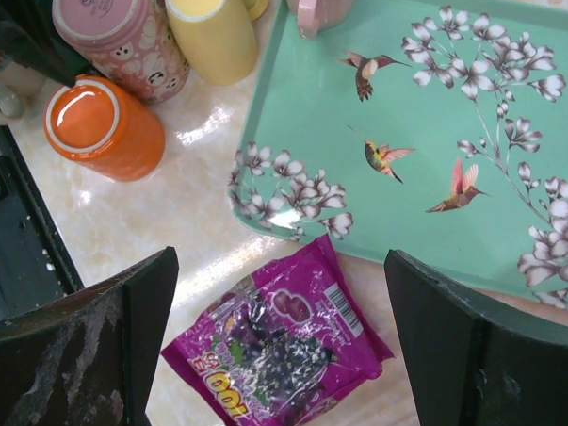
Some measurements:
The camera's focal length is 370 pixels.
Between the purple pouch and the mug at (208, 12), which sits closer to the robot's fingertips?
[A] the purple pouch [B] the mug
A
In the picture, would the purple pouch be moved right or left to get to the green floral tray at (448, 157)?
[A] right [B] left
A
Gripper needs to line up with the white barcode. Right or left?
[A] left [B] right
B
